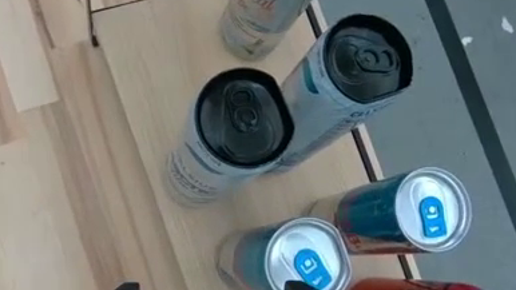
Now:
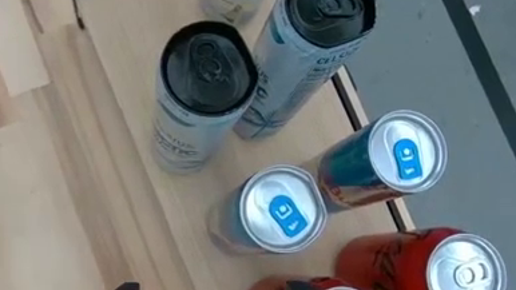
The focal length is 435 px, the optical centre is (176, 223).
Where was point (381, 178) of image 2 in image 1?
[406, 235]
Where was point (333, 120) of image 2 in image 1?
[348, 162]
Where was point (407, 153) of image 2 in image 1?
[432, 210]
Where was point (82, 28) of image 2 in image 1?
[95, 47]
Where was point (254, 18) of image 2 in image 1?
[274, 51]
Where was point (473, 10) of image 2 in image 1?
[465, 40]
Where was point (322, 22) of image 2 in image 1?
[360, 76]
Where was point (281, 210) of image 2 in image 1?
[306, 264]
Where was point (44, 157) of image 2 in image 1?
[49, 177]
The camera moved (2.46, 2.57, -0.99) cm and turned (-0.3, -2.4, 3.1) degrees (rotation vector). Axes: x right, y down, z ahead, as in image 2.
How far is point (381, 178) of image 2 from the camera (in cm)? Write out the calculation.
Match in image 1: (406, 235)
Lens distortion: small
Corrected for the turn = (406, 235) rotated by (0.3, 2.4, -3.1) degrees = (430, 220)
Parallax in x = 430 − 381 = 49 px
Pixels from centre = 430 − 176 = 254 px
Depth = (focal length × move right − pixels from centre × move ahead) / parallax = (435 × 2.46 − 254 × (-0.99)) / 49 = (1070.1 − (-251.46)) / 49 = 1321.56 / 49 = 27.0 cm
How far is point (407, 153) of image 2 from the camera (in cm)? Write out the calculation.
Match in image 1: (432, 210)
Lens distortion: small
Corrected for the turn = (432, 210) rotated by (0.3, 2.4, -3.1) degrees = (456, 193)
Parallax in x = 456 − 407 = 49 px
Pixels from centre = 456 − 176 = 280 px
Depth = (focal length × move right − pixels from centre × move ahead) / parallax = (435 × 2.46 − 280 × (-0.99)) / 49 = (1070.1 − (-277.2)) / 49 = 1347.3 / 49 = 27.5 cm
